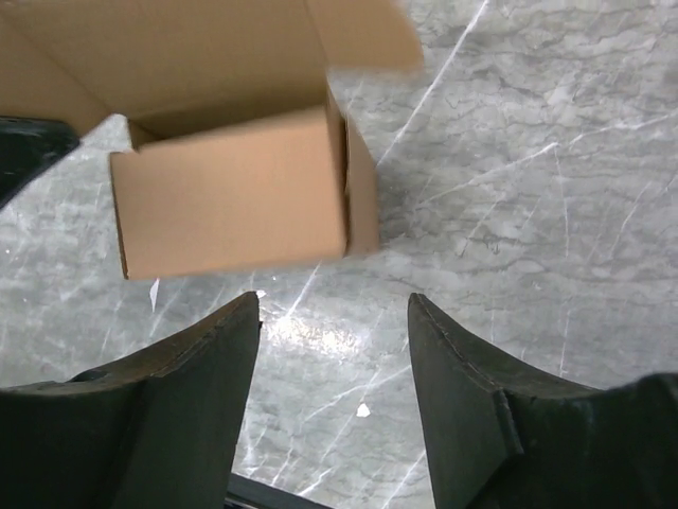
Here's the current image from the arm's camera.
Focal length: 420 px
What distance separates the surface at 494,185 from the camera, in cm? The camera is 25.9 centimetres from the surface at 494,185.
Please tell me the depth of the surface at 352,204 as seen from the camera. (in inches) The surface at 352,204 sits about 7.4 inches away.
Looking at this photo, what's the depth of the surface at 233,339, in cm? Roughly 11.7 centimetres from the viewpoint.
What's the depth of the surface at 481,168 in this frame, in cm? The camera is 26.0 centimetres from the surface at 481,168.
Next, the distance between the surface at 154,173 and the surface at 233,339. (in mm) Roughly 106 millimetres.
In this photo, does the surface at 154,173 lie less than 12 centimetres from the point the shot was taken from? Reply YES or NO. NO
